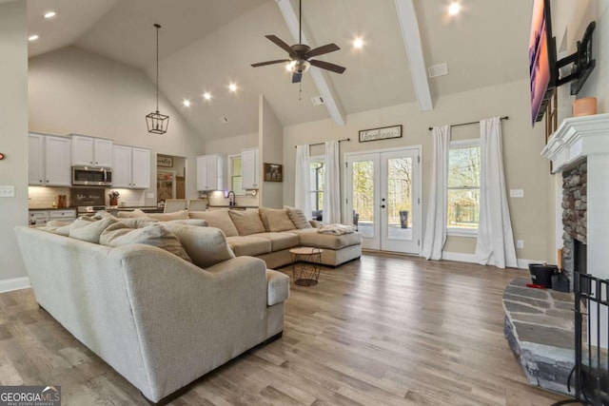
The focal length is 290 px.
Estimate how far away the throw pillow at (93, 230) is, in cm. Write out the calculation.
Endpoints: (70, 237), (117, 220)
True span ≈ 33.5 cm
Span in pixels = √((117 - 70)² + (237 - 220)²) = 50 px
Depth = focal length × true span / span in pixels = 290 × 33.5 / 50 = 194.3 cm
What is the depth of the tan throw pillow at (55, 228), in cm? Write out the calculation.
Endpoints: (38, 227), (70, 229)
True span ≈ 27.1 cm
Span in pixels = √((70 - 38)² + (229 - 227)²) = 32 px
Depth = focal length × true span / span in pixels = 290 × 27.1 / 32 = 245.6 cm
